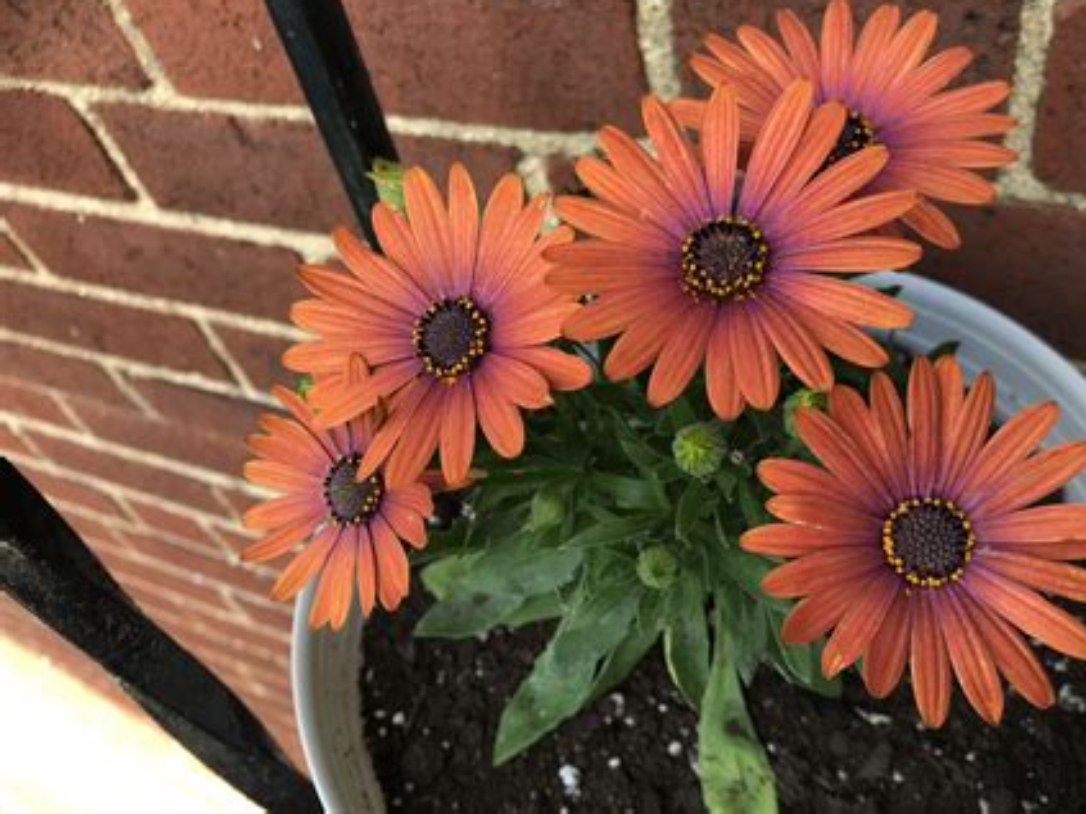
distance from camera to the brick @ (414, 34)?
0.695 metres
